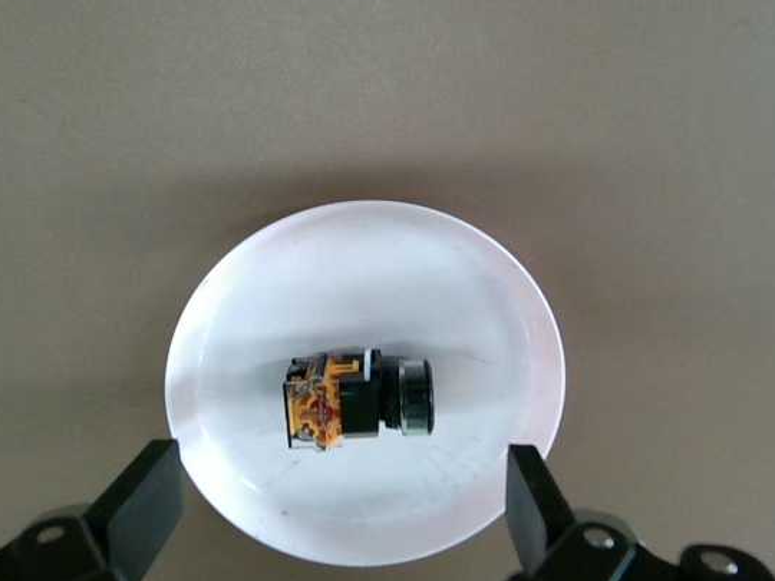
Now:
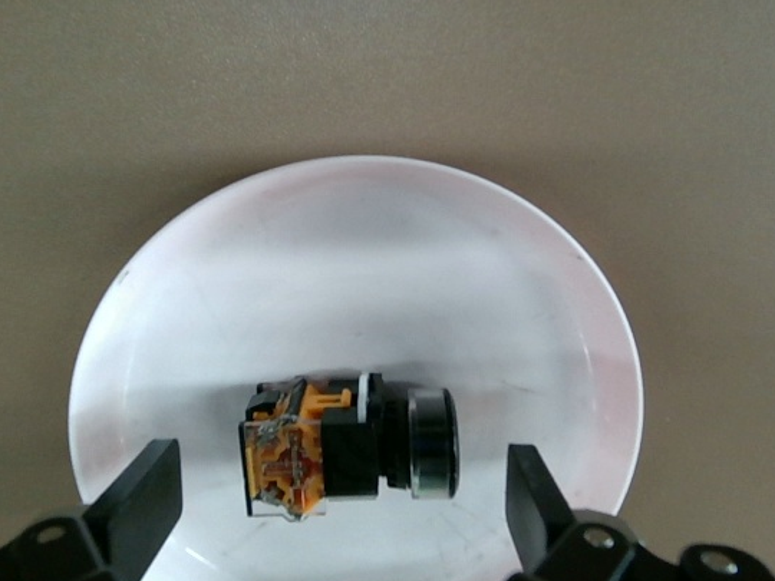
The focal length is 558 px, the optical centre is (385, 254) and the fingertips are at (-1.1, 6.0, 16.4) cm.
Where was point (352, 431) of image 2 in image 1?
[360, 388]
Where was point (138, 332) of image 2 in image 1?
[210, 322]
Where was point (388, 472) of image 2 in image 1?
[385, 417]
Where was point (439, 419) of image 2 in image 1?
[420, 380]
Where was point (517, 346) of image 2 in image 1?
[476, 329]
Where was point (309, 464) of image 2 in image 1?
[331, 411]
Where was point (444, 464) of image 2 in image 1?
[423, 409]
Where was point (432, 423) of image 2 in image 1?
[415, 383]
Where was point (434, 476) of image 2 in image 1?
[417, 419]
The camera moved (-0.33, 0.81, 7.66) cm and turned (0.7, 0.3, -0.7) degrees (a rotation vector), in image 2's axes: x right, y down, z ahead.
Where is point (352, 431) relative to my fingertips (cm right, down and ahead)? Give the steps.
Match in image 1: (360, 388)
Lens distortion: small
With the camera's turn undone = (360, 388) rotated by (-0.7, -0.3, 0.7) degrees = (355, 395)
Shift in y = 395 - 431 = -36 px
Pixels from centre = 395 - 254 = 141 px
Depth = (focal length * move down - pixels from centre * move ahead) / shift = (558 * 0.81 - 141 * 7.66) / (-36) = (451.98 - 1080.06) / (-36) = -628.08 / (-36) = 17.4 cm
Right of the camera = (x - centre x) * depth / focal length = (352 - 385) * 17.4 / 558 = -1.0 cm
Down from the camera = (y - centre y) * depth / focal length = (431 - 254) * 17.4 / 558 = 5.5 cm
From the fingertips = (right, down, depth) - fingertips = (-1.0, 5.5, 17.4) - (-1.1, 6.0, 16.4) = (0.1, -0.5, 1.0) cm
Would the fingertips close on that exact spot? maybe
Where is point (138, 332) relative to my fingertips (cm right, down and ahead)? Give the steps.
Match in image 1: (210, 322)
Lens distortion: small
With the camera's turn undone = (210, 322) rotated by (-0.7, -0.3, 0.7) degrees = (206, 327)
Shift in x = 206 - 138 = 68 px
Pixels from centre = 206 - 385 = -179 px
Depth = (focal length * move right - pixels from centre * move ahead) / shift = (558 * (-0.33) - (-179) * 7.66) / 68 = (-184.14 - (-1371.14)) / 68 = 1187 / 68 = 17.5 cm
Right of the camera = (x - centre x) * depth / focal length = (138 - 385) * 17.5 / 558 = -7.7 cm
Down from the camera = (y - centre y) * depth / focal length = (332 - 254) * 17.5 / 558 = 2.4 cm
From the fingertips = (right, down, depth) - fingertips = (-7.7, 2.4, 17.5) - (-1.1, 6.0, 16.4) = (-6.6, -3.6, 1.1) cm
Would the fingertips close on that exact spot? no
